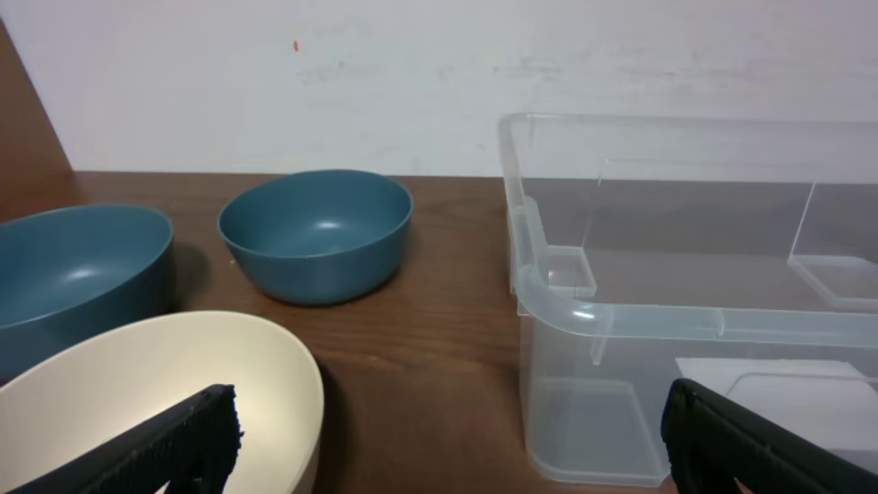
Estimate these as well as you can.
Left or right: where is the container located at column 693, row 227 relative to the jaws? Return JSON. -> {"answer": "right"}
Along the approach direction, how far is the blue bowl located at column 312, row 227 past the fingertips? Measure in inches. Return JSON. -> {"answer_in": 14}
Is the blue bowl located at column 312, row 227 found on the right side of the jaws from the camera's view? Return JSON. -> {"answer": false}
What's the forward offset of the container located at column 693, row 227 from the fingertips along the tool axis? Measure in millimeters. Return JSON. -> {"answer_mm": 317}
